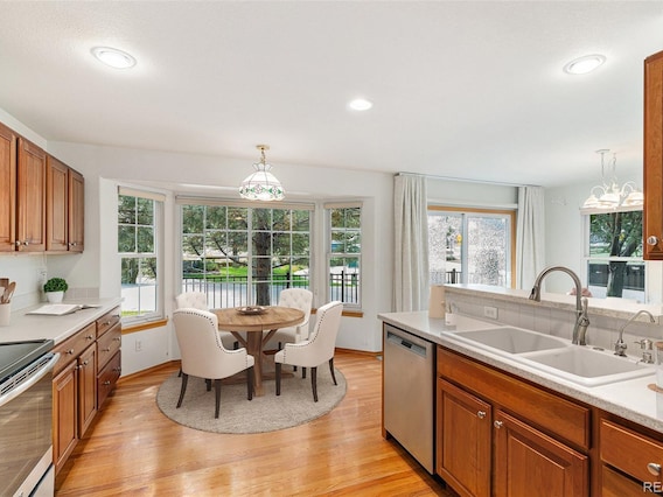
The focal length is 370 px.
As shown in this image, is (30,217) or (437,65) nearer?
(437,65)

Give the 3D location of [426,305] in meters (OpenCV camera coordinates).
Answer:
(1.32, 0.78, 5.07)

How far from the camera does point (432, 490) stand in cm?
219

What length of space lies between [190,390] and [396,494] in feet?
7.98

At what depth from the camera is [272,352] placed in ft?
16.2

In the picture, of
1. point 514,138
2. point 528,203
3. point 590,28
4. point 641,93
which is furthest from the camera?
point 528,203

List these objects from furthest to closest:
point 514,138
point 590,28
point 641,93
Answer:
point 514,138 → point 641,93 → point 590,28

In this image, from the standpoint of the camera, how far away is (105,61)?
2.09m

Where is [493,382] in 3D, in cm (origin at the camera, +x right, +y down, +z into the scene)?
(78, 64, 174)

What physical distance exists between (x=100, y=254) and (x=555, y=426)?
406 centimetres

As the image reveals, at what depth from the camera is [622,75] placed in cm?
221

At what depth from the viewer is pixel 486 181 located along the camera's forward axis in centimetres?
570

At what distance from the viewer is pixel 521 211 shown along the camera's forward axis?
607 cm

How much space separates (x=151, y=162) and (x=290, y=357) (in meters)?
2.53

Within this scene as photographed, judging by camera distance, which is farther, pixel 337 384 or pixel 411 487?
pixel 337 384

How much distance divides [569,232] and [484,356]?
533 centimetres

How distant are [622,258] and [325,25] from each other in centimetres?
581

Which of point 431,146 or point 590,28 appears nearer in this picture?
point 590,28

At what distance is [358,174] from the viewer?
4958 millimetres

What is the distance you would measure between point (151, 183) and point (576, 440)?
4.26m

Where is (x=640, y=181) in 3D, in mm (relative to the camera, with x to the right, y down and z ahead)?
(4363, -947, 5051)

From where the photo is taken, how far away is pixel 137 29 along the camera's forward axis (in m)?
1.80

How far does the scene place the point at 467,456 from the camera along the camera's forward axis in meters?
1.92
